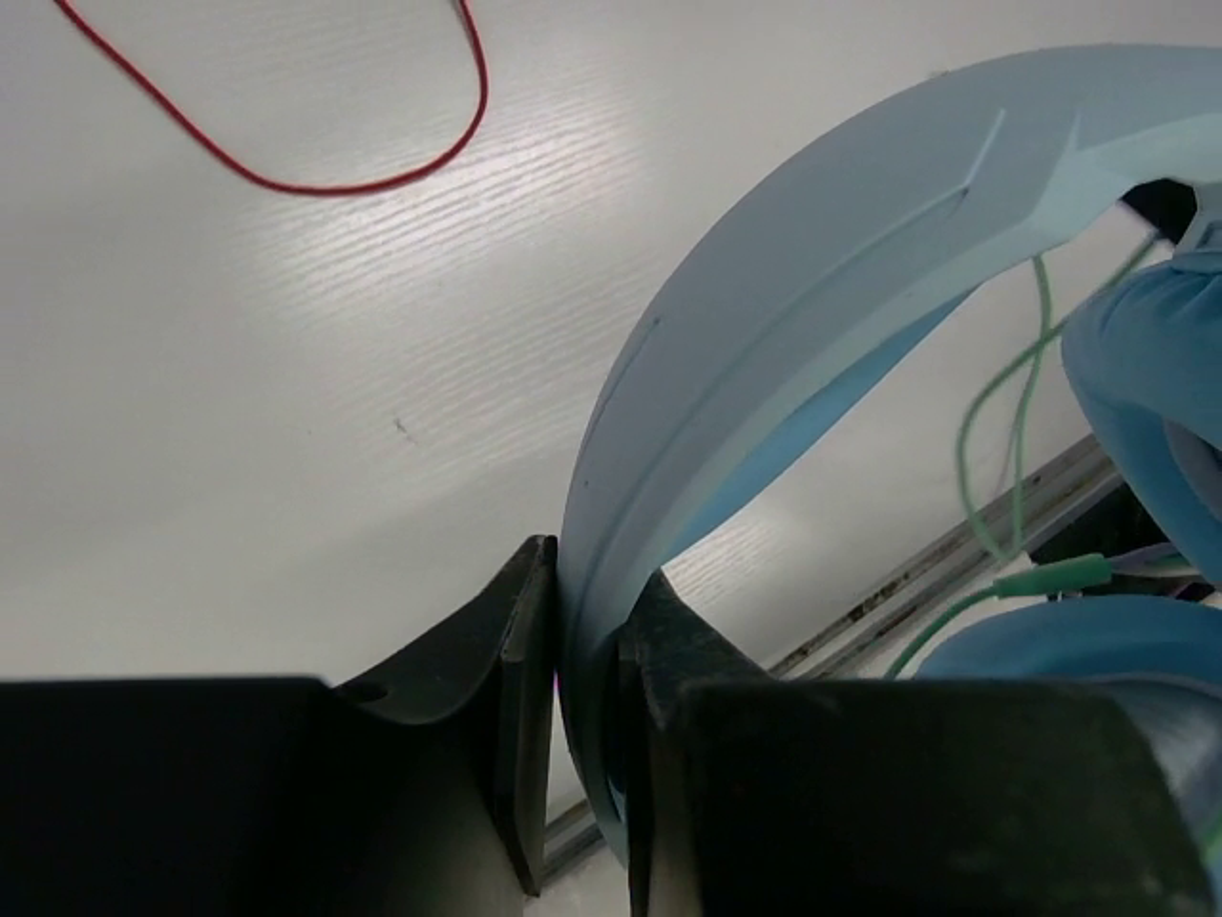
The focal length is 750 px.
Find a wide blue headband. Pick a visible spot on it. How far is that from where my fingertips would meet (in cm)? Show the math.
Where the fingertips would meet: at (587, 550), depth ≈ 14.9 cm
Wide blue headband: at (821, 247), depth ≈ 9.0 cm
Ahead = object depth - fingertip depth = 9.0 - 14.9 = -5.9 cm
Right of the fingertips ≈ 3.1 cm
Down from the fingertips ≈ -4.3 cm
Distance = √(ahead² + right² + down²) = √((-5.9)² + 3.1² + (-4.3)²) = 7.9 cm
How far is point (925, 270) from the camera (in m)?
0.08
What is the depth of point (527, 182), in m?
0.35
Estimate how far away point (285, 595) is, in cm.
31.3
